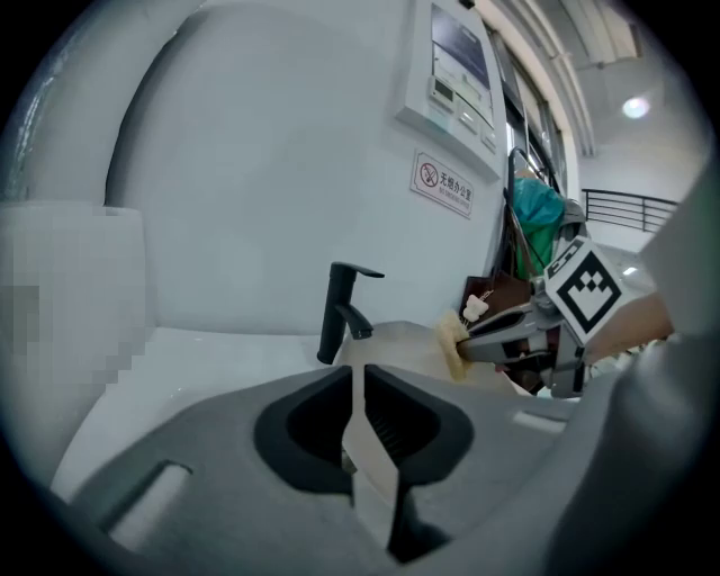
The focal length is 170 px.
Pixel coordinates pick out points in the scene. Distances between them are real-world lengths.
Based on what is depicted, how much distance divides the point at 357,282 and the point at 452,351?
0.797ft

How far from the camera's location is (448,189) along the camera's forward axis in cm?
41.2

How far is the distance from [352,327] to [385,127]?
43.5 cm

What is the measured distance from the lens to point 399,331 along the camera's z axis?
31.4cm

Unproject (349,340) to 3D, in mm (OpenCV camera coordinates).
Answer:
(-14, 77, 232)

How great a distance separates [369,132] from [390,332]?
1.397 feet

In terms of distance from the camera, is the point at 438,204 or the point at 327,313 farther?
the point at 438,204

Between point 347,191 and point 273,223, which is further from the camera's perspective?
point 347,191

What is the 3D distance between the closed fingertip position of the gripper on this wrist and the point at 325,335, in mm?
178

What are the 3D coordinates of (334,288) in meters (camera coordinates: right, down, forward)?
(-0.037, 0.005, 0.255)

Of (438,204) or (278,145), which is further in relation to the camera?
(438,204)

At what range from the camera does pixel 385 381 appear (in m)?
0.08

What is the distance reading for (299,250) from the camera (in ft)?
1.03

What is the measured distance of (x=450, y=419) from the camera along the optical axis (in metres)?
0.05

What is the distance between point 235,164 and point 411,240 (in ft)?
1.33

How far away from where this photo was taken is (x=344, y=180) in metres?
0.31

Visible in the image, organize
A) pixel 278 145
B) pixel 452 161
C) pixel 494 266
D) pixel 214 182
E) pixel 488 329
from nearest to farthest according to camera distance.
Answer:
pixel 488 329
pixel 214 182
pixel 278 145
pixel 452 161
pixel 494 266

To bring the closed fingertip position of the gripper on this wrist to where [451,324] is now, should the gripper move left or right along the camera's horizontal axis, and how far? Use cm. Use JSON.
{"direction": "right", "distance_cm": 10.8}

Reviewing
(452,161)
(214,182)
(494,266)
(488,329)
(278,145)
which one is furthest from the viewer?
(494,266)

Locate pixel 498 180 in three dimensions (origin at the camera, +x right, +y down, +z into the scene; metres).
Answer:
(0.487, -0.367, 0.437)

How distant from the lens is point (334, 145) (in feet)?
0.93

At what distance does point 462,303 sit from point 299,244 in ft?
1.77

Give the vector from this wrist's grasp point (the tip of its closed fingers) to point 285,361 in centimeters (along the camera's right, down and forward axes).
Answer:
(-13.6, 7.9, 15.7)

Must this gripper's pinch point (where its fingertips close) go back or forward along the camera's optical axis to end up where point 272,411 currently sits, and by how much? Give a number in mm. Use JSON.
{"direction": "back", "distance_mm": 57}

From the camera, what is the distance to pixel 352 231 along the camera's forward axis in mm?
345

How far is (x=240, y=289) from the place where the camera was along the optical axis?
288 millimetres

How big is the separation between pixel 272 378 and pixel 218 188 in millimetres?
339
